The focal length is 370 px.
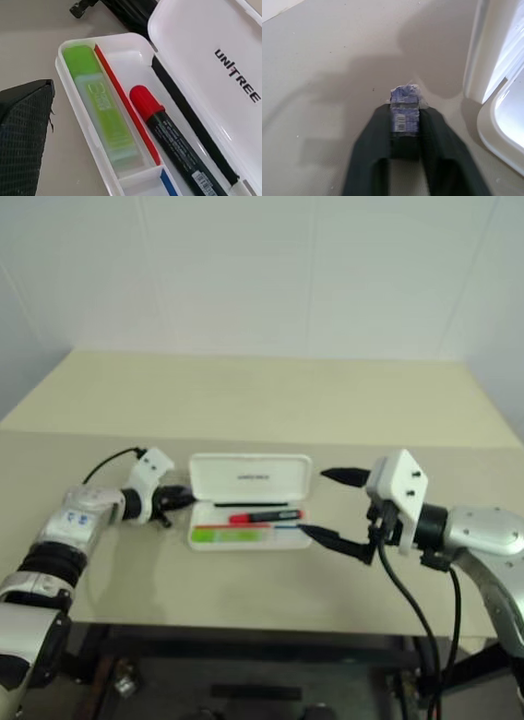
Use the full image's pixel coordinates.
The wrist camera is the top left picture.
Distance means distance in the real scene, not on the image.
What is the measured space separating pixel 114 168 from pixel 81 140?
3.7cm

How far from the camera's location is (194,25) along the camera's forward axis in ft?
1.000

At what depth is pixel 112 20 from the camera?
1.291 ft

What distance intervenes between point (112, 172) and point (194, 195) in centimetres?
6.4

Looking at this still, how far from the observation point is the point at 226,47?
11.00 inches

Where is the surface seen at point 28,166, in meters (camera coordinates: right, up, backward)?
(-0.023, -0.015, -0.084)

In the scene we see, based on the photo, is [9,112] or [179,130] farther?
[179,130]

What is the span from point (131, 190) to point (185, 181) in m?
0.040

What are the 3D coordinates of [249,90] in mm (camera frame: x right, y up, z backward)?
(88, 6, -266)

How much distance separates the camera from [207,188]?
0.260 metres

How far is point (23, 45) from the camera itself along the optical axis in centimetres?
34.1

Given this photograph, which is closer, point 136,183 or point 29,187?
point 29,187

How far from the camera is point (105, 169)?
25.8cm

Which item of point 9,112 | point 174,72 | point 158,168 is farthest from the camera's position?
point 174,72

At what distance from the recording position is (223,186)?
0.270 m

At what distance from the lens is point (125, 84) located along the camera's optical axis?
1.066 ft

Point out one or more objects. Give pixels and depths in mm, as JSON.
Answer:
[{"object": "red marker", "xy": [183, 152], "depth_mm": 273}, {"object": "green highlighter", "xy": [101, 107], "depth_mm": 287}]

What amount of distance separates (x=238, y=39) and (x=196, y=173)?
4.10 inches
